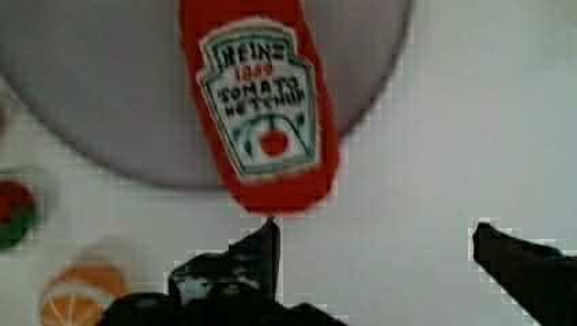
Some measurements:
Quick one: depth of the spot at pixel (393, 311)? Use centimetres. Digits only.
26.5

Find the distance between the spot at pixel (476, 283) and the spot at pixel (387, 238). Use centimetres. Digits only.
6.2

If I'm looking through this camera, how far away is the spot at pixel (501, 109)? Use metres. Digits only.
0.263

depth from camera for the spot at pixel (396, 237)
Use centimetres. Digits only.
26.3

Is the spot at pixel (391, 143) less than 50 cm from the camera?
yep

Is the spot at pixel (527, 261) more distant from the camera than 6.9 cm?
yep

